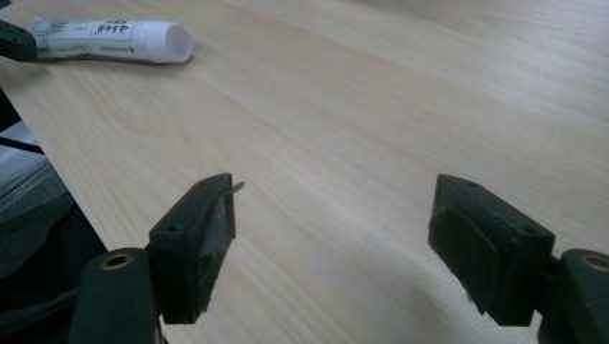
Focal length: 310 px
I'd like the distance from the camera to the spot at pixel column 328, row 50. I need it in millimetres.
The camera is 216 millimeters from the spot at pixel column 328, row 50.
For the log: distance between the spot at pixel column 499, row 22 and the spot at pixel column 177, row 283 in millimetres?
Looks like 235 millimeters.
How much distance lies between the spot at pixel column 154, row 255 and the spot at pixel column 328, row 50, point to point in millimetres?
Estimated: 187 millimeters.
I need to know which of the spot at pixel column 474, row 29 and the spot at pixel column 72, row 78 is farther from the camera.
The spot at pixel column 72, row 78 is more distant.
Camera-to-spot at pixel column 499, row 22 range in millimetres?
It's about 199 millimeters away.
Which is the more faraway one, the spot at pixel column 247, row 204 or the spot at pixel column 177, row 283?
Probably the spot at pixel column 247, row 204.
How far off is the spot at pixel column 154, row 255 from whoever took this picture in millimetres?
I'd estimate 66 millimeters.
